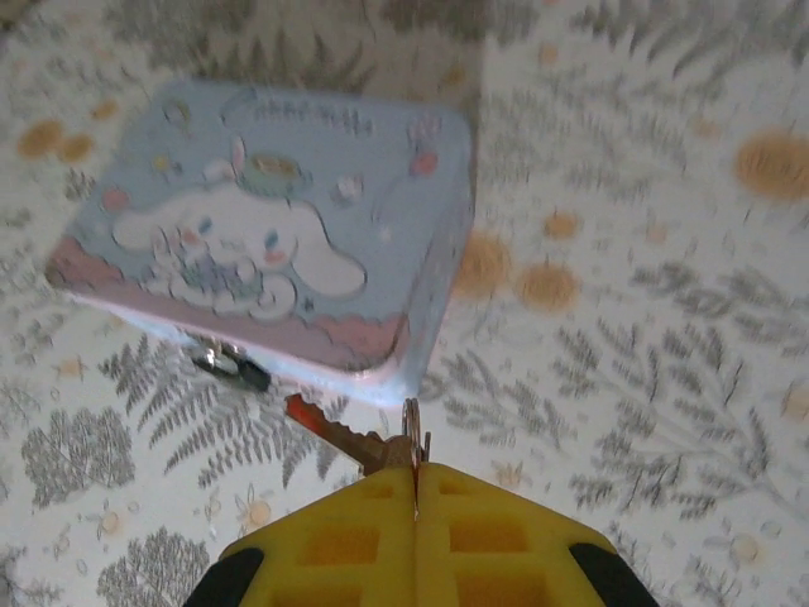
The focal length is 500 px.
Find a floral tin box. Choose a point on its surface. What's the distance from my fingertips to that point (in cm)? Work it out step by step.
Where the fingertips would meet: at (414, 491), depth ≈ 9.3 cm
Floral tin box: at (276, 230), depth ≈ 21.1 cm
Forward = object depth − fingertip depth = 21.1 − 9.3 = 11.8 cm
Right of the fingertips ≈ -5.8 cm
Down from the fingertips ≈ -6.6 cm
Total distance = √(forward² + right² + down²) = √(11.8² + (-5.8)² + (-6.6)²) = 14.7 cm
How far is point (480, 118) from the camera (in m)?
0.312
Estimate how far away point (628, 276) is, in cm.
25.2
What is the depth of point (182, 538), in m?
0.239
